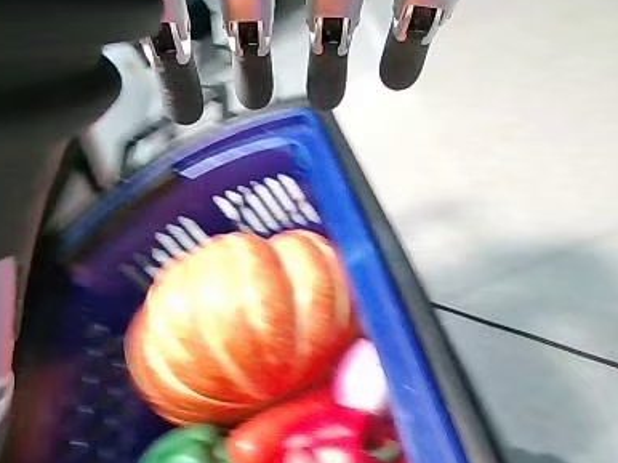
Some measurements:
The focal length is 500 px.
- more distant: the surface at <543, 404> or the surface at <111, 77>: the surface at <543, 404>
- more distant: the surface at <610, 420> or the surface at <53, 300>: the surface at <610, 420>
- more distant: the surface at <268, 136> or the surface at <529, 415>: the surface at <529, 415>
- depth at the surface at <213, 189>: 50.6cm
- the surface at <529, 415> ↔ the surface at <213, 189> distance: 42.0cm
